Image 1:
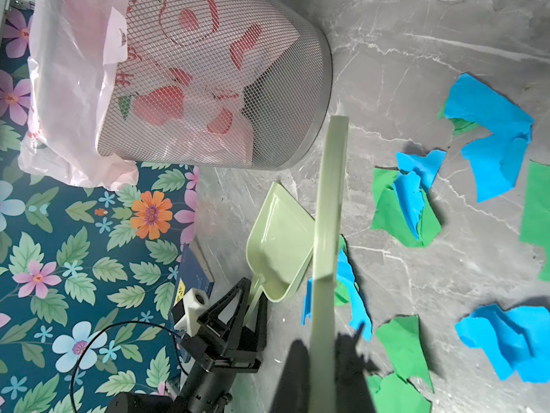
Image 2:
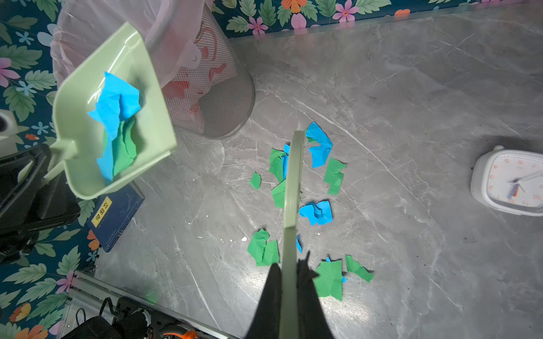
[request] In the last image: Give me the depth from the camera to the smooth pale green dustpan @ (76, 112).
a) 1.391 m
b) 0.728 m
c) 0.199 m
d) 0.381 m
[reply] c)
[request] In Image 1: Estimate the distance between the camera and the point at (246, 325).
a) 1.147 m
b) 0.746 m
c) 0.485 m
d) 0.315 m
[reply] c)
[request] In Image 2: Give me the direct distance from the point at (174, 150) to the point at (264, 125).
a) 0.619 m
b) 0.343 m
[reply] b)
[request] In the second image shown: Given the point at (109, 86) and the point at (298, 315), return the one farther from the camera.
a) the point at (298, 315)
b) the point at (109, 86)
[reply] b)
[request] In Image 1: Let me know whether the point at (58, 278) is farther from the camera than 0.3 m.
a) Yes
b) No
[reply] a)
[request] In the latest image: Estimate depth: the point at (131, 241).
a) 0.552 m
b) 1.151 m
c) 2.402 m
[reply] a)
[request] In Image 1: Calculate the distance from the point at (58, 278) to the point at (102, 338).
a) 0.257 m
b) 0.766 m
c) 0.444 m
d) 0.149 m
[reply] d)
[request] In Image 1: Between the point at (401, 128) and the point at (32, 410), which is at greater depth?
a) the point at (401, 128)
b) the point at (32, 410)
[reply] b)
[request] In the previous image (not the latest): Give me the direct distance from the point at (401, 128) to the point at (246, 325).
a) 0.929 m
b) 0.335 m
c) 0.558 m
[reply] b)
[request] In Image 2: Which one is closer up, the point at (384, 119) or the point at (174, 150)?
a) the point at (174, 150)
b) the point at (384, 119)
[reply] a)
